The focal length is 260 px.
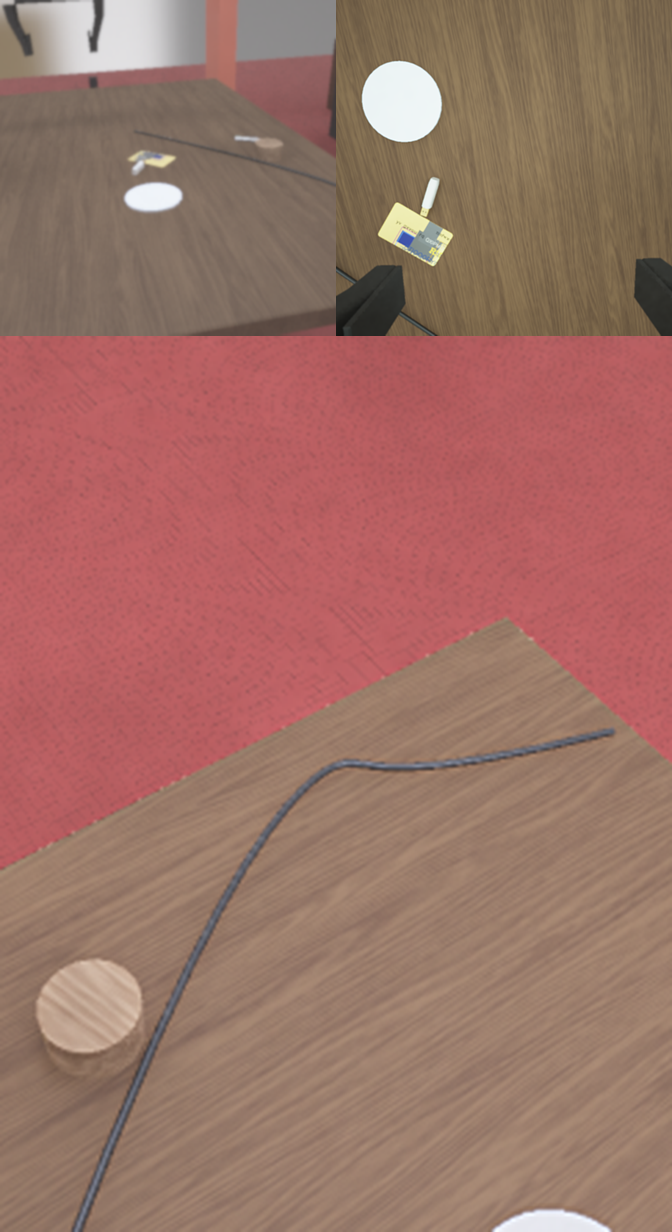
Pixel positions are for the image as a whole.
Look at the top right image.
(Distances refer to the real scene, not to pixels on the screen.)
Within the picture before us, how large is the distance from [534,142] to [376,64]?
213 mm

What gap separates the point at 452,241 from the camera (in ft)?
1.170

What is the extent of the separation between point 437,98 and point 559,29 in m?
0.169

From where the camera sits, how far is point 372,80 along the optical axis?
0.324 m

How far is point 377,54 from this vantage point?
0.323 meters

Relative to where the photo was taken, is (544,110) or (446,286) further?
(446,286)

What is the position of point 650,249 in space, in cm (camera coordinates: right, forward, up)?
(19.9, 34.3, -11.0)

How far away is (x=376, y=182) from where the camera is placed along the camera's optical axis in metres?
0.349

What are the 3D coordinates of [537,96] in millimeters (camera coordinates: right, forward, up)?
(42, 320, 89)

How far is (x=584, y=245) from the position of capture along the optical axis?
0.347 metres

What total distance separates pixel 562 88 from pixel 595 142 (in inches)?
3.17

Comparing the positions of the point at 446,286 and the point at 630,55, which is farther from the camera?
the point at 446,286

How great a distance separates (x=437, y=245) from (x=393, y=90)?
0.675 ft

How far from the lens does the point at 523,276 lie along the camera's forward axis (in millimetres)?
359

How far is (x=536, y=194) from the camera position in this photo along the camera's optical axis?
1.115 feet

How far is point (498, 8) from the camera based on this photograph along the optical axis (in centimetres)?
30.7

